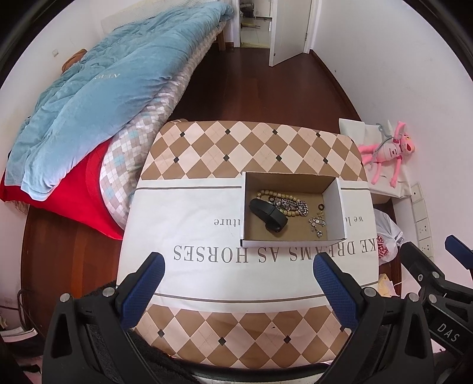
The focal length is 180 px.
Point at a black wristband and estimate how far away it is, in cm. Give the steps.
Pixel: (267, 214)
Edges: (252, 199), (282, 229)
Apparent span = √((282 - 252)² + (229 - 199)²) = 42 px
Real span ≈ 7.7 cm
Distance from the camera = focal length × real span / apparent span = 180 × 7.7 / 42 = 33.0 cm
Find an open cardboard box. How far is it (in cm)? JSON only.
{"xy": [334, 201], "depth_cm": 31.3}
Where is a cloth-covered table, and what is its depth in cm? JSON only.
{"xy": [206, 274], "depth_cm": 31.2}
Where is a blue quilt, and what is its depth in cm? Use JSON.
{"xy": [103, 88], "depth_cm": 32.5}
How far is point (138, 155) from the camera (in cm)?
44.0
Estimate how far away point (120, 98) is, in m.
0.361
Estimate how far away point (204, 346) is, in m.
0.254
